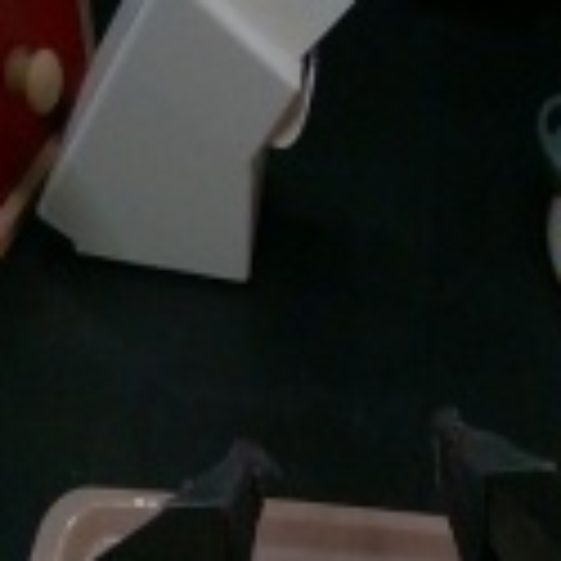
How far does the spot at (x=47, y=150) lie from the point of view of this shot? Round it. 16in.
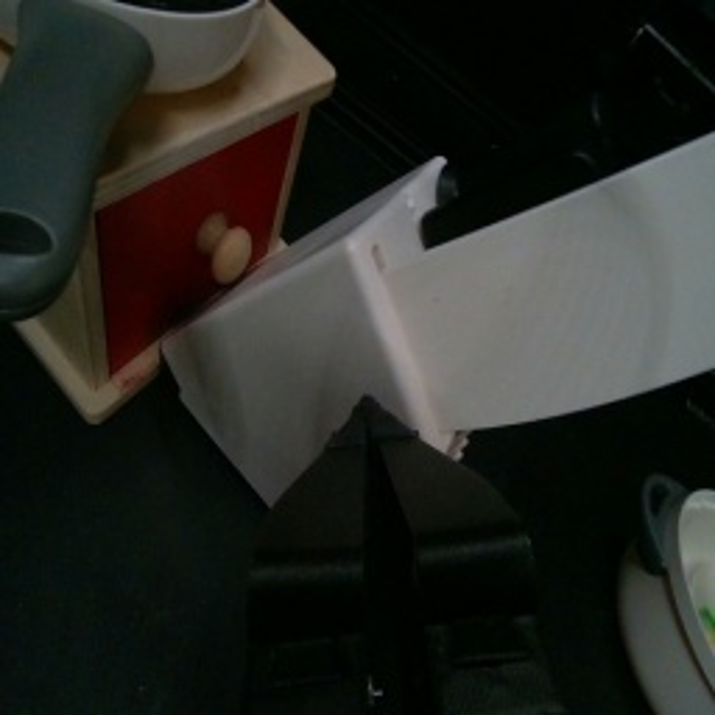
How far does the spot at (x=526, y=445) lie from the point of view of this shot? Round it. 12in.
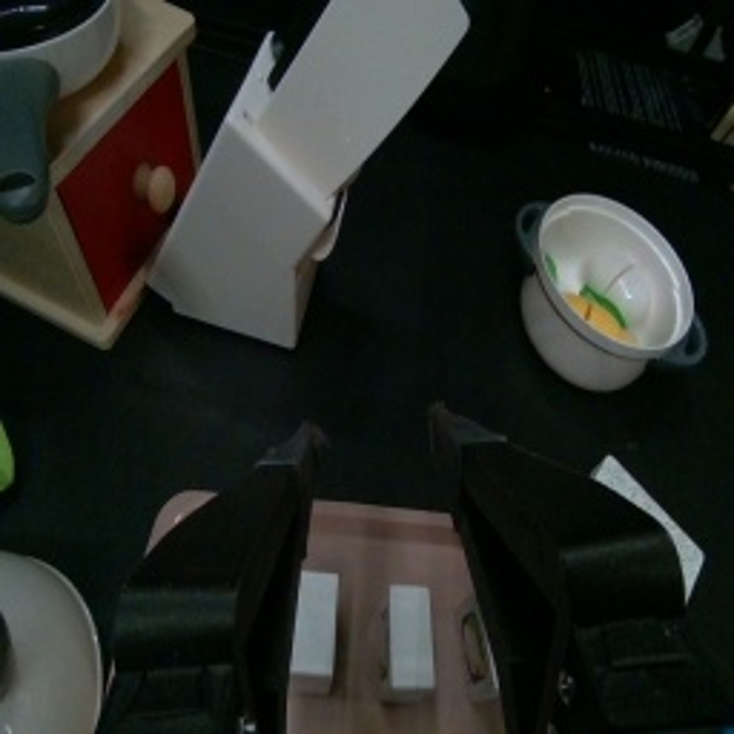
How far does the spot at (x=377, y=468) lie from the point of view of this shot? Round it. 12in.
